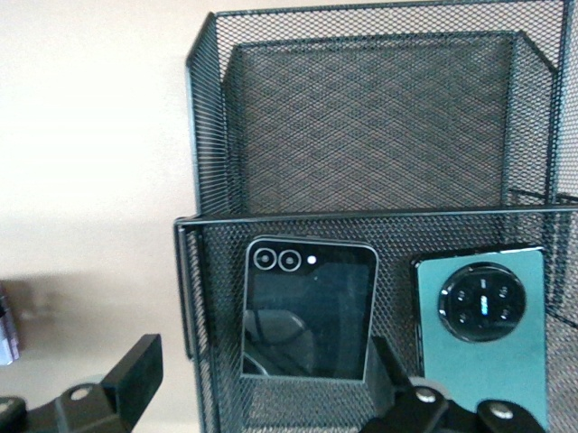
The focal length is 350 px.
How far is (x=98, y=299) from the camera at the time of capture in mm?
352

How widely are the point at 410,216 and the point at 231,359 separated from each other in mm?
141

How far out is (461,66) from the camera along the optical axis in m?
0.302

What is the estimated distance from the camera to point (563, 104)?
237mm

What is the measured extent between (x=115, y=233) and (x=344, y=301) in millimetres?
251

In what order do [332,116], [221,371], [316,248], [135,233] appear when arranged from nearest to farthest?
1. [316,248]
2. [221,371]
3. [332,116]
4. [135,233]

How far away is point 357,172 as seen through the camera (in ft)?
1.050

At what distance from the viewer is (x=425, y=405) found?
0.330 ft

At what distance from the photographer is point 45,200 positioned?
33.9cm

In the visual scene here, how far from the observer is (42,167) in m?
0.335

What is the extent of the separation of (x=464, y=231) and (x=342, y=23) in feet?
0.640

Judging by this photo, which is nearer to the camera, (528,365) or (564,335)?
(528,365)

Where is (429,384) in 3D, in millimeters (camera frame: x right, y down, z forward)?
(44, 54, 112)

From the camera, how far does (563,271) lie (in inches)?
9.15

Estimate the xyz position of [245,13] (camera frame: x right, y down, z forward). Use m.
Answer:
(-0.032, -0.141, 0.240)

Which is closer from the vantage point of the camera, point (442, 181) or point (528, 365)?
point (528, 365)

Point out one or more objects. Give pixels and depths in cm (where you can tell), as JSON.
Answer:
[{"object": "small black phone", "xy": [312, 312], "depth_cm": 19.8}, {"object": "black mesh organizer", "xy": [362, 117]}, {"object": "dark-green phone", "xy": [483, 333], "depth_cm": 19.4}]

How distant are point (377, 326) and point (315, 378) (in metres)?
0.048
